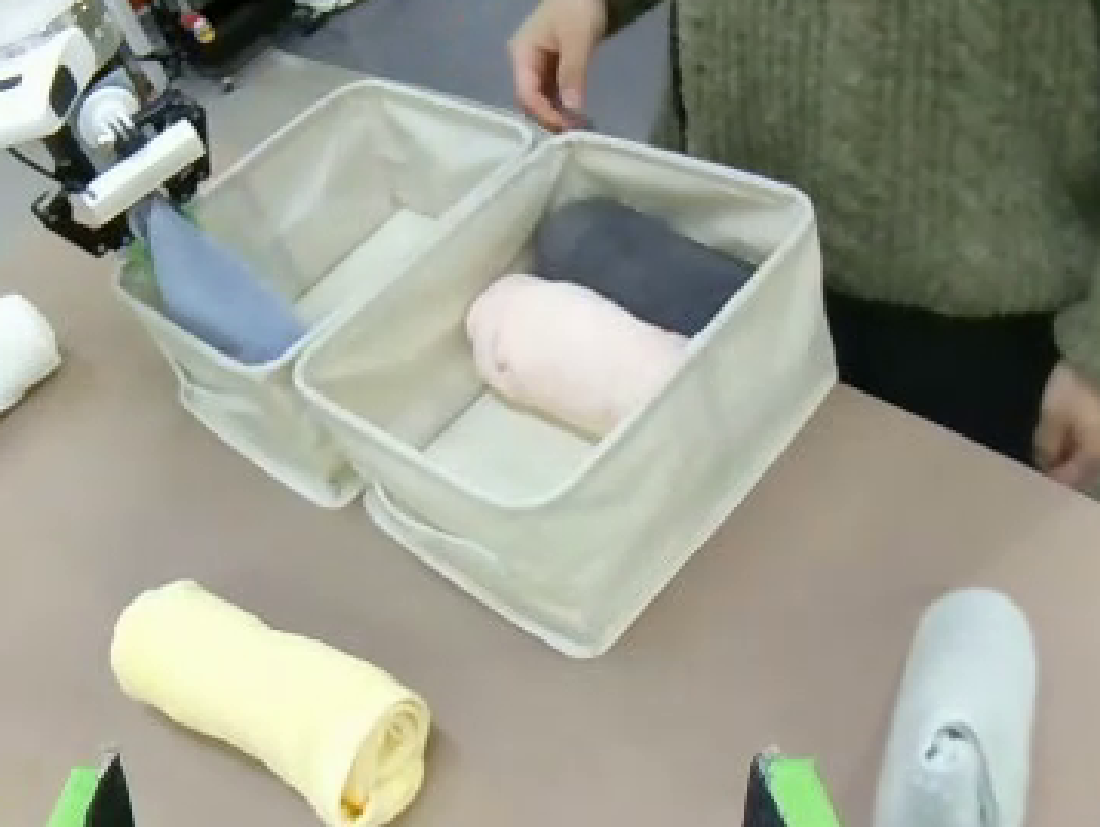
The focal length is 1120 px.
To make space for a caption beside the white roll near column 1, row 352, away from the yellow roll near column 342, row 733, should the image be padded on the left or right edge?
Left

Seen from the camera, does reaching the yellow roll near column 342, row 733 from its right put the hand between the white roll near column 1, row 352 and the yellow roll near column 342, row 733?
No

